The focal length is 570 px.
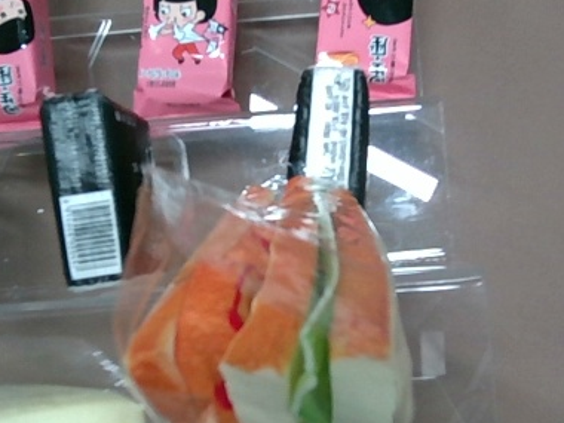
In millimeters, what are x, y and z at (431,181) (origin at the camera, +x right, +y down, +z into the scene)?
(93, -18, 350)

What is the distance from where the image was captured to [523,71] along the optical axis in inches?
13.77

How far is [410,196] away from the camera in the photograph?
1.152 feet

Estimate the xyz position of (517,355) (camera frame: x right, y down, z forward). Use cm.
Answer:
(14.5, 8.9, 33.8)

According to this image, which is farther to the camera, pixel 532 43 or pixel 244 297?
pixel 532 43

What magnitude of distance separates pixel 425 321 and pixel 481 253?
0.055 metres

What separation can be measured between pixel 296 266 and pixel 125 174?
0.123 meters

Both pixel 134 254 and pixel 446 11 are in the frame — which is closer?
pixel 134 254

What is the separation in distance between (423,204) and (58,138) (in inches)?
8.41

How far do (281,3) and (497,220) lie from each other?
0.194 m

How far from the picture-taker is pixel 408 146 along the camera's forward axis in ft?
1.159

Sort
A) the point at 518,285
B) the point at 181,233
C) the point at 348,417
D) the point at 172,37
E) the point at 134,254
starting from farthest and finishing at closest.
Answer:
the point at 518,285 → the point at 172,37 → the point at 134,254 → the point at 181,233 → the point at 348,417

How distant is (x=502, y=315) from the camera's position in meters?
0.341

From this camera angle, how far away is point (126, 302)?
137mm

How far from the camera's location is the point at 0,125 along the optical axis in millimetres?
330

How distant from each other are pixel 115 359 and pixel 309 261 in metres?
0.262

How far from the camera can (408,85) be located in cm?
29.8

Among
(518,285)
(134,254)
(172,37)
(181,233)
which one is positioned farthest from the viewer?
(518,285)

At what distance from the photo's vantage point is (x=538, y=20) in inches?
13.82

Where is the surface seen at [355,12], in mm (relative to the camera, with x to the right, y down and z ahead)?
(38, -103, 296)

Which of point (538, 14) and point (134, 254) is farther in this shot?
point (538, 14)

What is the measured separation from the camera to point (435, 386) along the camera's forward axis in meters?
0.341

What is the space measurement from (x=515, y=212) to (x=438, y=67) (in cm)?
10.3
